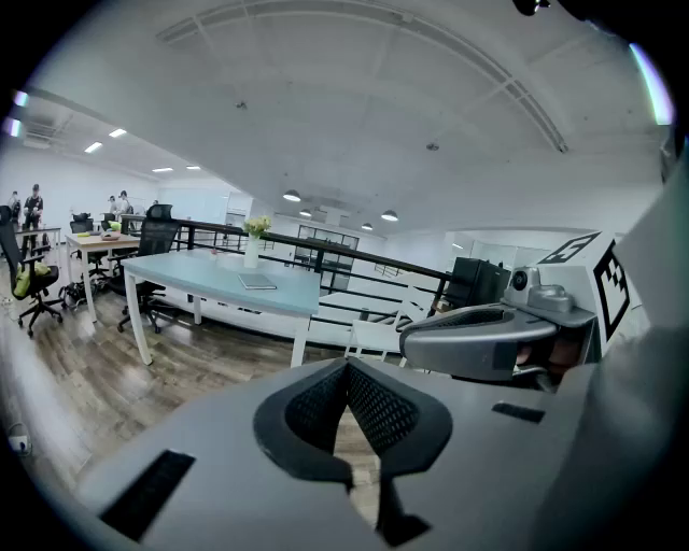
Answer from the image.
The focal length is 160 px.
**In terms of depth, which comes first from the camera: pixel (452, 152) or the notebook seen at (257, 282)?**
notebook seen at (257, 282)

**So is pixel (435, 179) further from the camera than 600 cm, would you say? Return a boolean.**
false

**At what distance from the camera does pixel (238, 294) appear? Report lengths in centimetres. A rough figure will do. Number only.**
61

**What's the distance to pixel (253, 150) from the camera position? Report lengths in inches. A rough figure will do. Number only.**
123

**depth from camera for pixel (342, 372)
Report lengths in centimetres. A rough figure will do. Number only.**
10

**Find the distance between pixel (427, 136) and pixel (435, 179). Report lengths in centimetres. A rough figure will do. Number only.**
118

